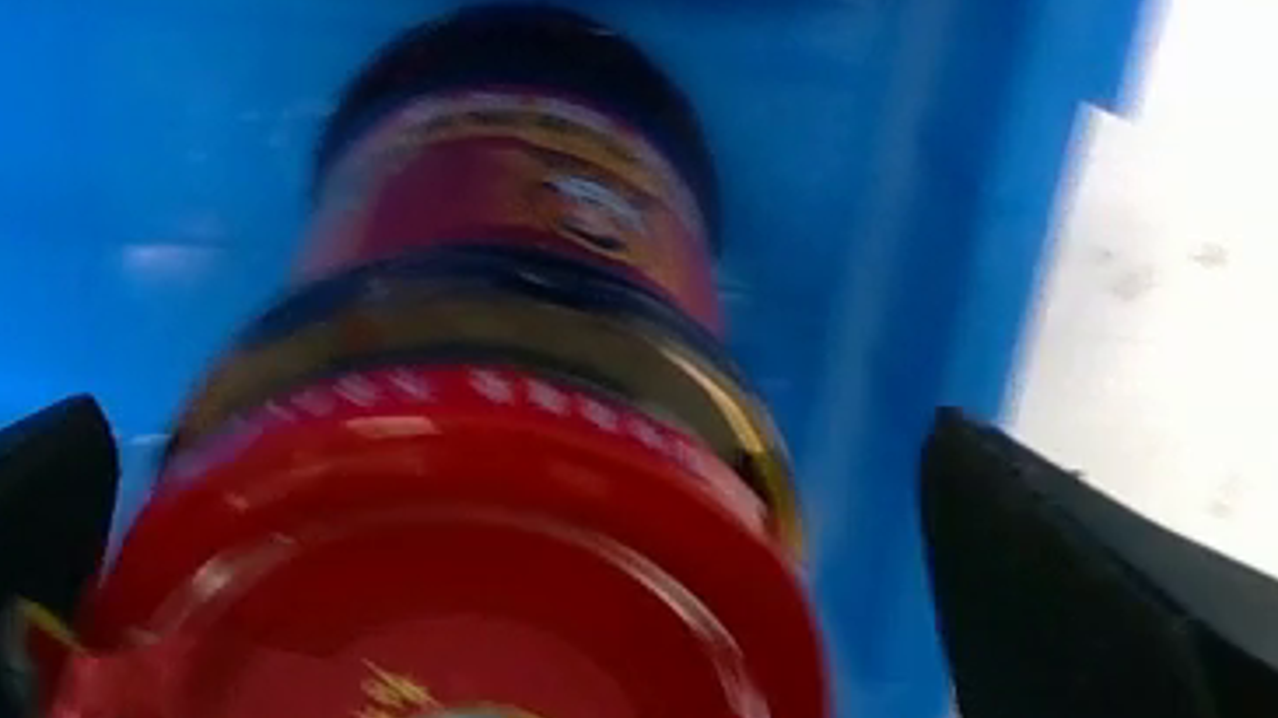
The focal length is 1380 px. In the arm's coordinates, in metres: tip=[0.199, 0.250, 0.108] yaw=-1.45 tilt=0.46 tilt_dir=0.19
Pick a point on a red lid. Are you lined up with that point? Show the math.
Red lid: pixel (442, 688)
Going straight down, the gripper lands at: (513, 439)
Error right in the picture ~ -0.003 m
Error up in the picture ~ 0.000 m
Picture right, in the arm's axes = (cos(yaw), sin(yaw)) = (cos(-1.45), sin(-1.45)) = (0.121, -0.993)
Picture up, in the arm's axes = (-sin(yaw), cos(yaw)) = (0.993, 0.121)
Move = error right * picture right + error up * picture up = -0.003 * (0.121, -0.993) + 0.000 * (0.993, 0.121) = (0.000, 0.003) m
Target = tip + move = (0.199, 0.250) + (0.000, 0.003) = (0.199, 0.253) m
Distance to move = sqrt(0.000**2 + 0.003**2) = 0.003 m
Lined up (within 0.02 m)? 0.003 < 0.02, so yes
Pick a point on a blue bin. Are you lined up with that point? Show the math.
Blue bin: pixel (36, 29)
Going straight down, the gripper lands at: (513, 439)
Error right in the picture ~ -0.087 m
Error up in the picture ~ 0.020 m
Picture right, in the arm's axes = (cos(yaw), sin(yaw)) = (cos(-1.45), sin(-1.45)) = (0.121, -0.993)
Picture up, in the arm's axes = (-sin(yaw), cos(yaw)) = (0.993, 0.121)
Move = error right * picture right + error up * picture up = -0.087 * (0.121, -0.993) + 0.020 * (0.993, 0.121) = (0.009, 0.089) m
Target = tip + move = (0.199, 0.250) + (0.009, 0.089) = (0.208, 0.339) m
Distance to move = sqrt(0.009**2 + 0.089**2) = 0.089 m
Lined up (within 0.02 m)? 0.089 >= 0.02, so no
